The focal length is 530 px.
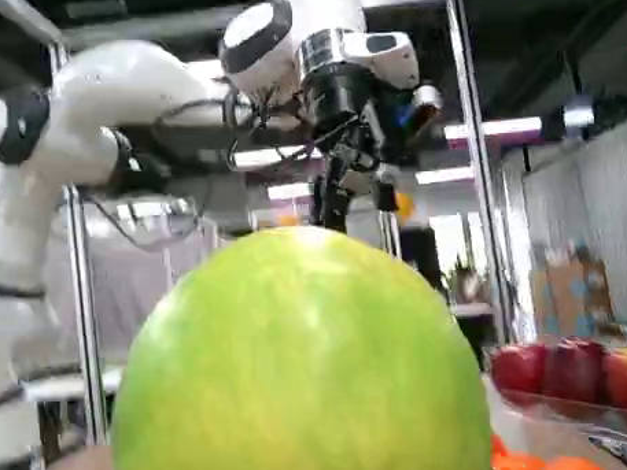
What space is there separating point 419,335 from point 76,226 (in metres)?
1.49

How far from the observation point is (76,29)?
4.856ft

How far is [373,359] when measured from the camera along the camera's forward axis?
88 mm

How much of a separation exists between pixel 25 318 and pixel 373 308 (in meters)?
0.77

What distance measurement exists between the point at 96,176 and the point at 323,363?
703 mm

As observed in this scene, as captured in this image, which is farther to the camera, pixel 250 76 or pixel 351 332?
pixel 250 76

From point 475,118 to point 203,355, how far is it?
1.43 metres

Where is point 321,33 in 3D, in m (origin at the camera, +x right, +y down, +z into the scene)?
(0.009, -0.211, 0.563)

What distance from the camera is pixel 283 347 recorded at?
8.6 centimetres

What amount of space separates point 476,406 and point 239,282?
0.163ft

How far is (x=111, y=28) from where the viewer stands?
1.50 meters

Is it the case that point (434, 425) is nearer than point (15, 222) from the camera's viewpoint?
Yes

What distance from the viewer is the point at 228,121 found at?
680 mm

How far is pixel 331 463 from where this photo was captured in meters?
0.08

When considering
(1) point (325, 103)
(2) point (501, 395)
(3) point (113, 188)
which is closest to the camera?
(1) point (325, 103)

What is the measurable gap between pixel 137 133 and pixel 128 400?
67.0 cm

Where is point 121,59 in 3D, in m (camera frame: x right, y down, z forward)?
(-0.228, -0.209, 0.653)

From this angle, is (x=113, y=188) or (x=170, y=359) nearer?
(x=170, y=359)

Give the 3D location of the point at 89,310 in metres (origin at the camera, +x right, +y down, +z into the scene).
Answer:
(-0.584, 0.199, 1.423)

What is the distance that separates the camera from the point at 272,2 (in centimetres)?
60.4

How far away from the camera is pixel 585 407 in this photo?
1.618 ft

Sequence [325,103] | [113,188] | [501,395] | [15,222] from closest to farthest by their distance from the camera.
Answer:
[325,103]
[501,395]
[15,222]
[113,188]

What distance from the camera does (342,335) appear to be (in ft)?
0.29
